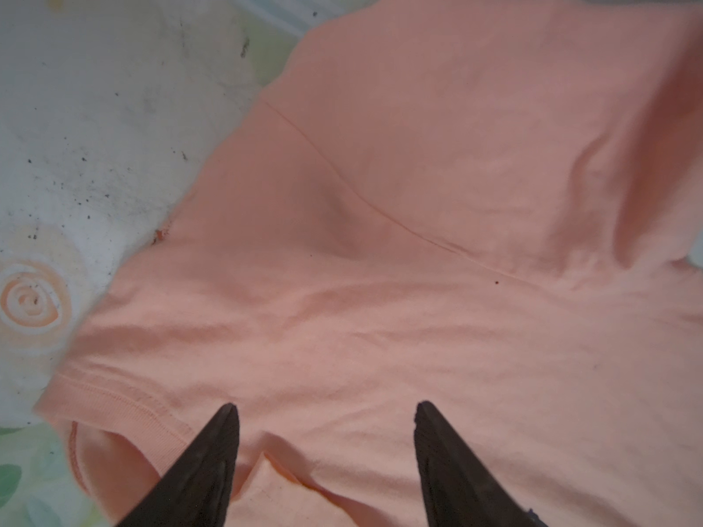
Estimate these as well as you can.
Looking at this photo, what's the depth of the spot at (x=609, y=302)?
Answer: 16.0 cm.
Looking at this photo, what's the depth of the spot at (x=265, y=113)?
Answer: 13.0 cm.
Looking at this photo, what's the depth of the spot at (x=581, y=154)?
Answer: 14.8 cm.
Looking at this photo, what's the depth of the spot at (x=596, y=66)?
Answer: 14.3 cm.
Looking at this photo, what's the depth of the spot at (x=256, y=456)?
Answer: 15.4 cm.
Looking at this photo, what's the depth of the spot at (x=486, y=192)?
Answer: 14.6 cm.
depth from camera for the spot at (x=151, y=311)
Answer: 13.5 cm.
